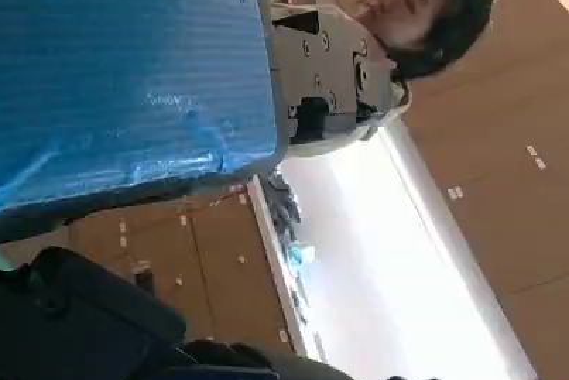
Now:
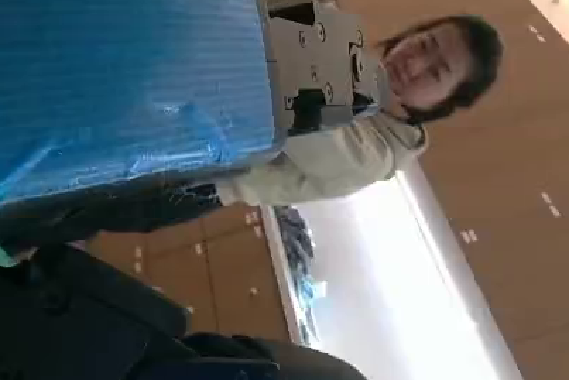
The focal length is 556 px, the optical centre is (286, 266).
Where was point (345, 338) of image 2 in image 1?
[336, 302]
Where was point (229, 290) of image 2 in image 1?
[217, 260]
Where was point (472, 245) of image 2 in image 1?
[459, 201]
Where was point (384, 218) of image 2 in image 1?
[370, 179]
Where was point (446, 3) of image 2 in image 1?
out of view
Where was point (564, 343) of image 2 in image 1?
[553, 296]
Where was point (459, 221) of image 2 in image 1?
[445, 178]
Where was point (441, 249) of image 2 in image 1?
[428, 208]
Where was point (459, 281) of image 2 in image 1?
[448, 239]
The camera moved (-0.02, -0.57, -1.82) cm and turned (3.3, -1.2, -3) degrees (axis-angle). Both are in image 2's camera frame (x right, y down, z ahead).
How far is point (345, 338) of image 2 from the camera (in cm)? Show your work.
Match in image 1: (336, 302)
Lens distortion: small
Without the rotation = (336, 302) rotated by (-3.3, 1.2, 3) degrees = (345, 337)
Parallax in y = 337 - 338 = -1 px, too small to triangulate
Depth by eye ≈ 225.7 cm
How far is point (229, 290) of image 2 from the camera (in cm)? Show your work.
Match in image 1: (217, 260)
Lens distortion: small
Without the rotation = (217, 260) rotated by (-3.3, 1.2, 3) degrees = (228, 289)
Parallax in x = 228 - 229 = -1 px, too small to triangulate
Depth by eye ≈ 216.1 cm
